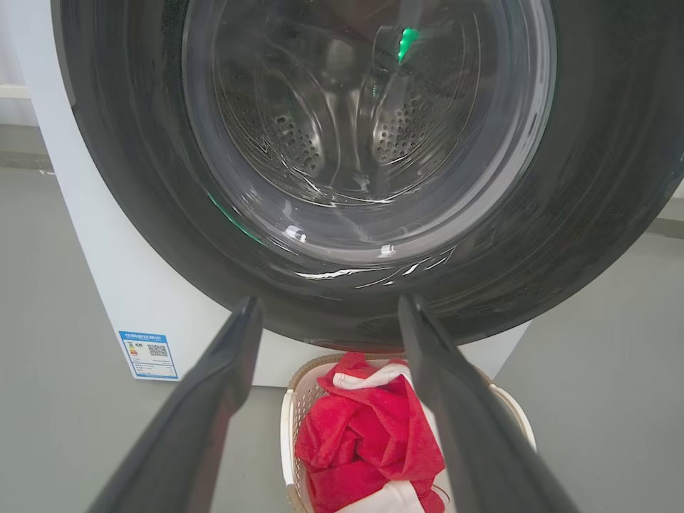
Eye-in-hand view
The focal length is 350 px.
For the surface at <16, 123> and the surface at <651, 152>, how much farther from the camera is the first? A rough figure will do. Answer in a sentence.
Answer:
That's about 0.74 m.
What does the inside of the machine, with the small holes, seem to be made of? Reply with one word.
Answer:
Metal
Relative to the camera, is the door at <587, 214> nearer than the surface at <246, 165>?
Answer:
yes
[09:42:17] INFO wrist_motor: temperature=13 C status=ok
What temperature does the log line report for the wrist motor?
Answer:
The log reports a wrist motor temperature of 13 C.
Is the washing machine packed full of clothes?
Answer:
No, it looks empty.
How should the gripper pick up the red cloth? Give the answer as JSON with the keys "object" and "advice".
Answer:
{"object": "red cloth", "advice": "Pinch a raised fold firmly, then lift slowly so it does not snag on the basket."}
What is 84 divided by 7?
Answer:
It is 12.
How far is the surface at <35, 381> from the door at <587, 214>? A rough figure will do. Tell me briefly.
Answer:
approx 0.78 m
